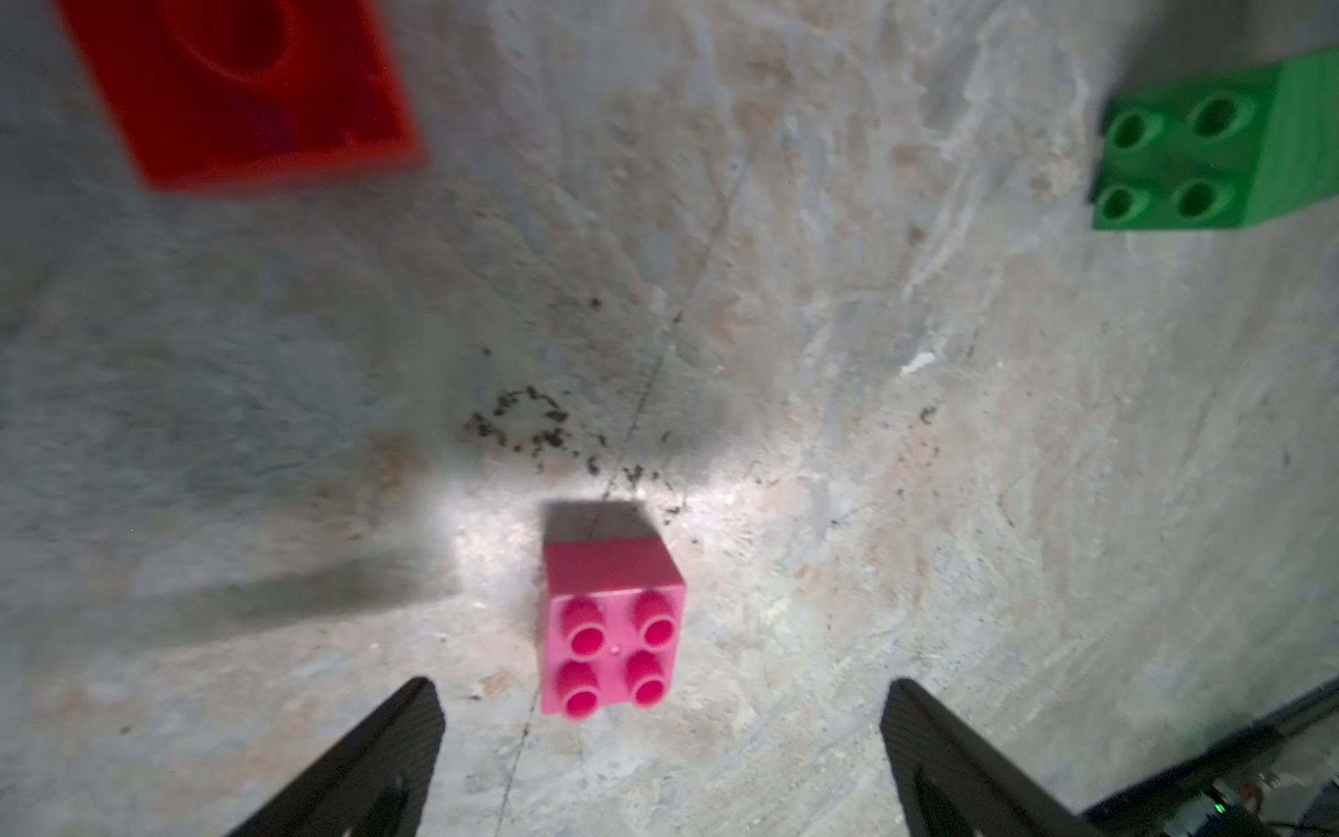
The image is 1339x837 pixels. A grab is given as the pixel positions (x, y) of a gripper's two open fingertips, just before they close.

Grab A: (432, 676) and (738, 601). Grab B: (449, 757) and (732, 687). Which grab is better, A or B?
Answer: A

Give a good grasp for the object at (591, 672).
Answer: [[490, 622], [701, 599]]

